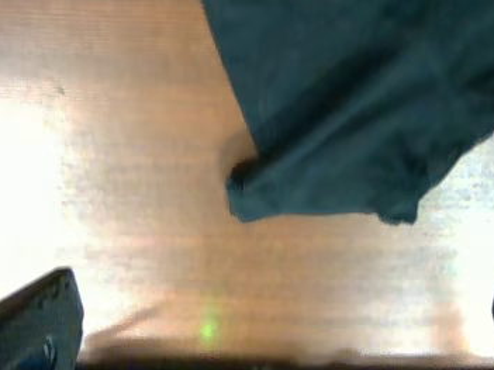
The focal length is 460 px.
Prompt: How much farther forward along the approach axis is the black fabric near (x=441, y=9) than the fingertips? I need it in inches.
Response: 6.2

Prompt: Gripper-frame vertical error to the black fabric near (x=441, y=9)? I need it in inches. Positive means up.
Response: 1.0

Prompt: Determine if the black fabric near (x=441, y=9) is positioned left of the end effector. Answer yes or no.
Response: No

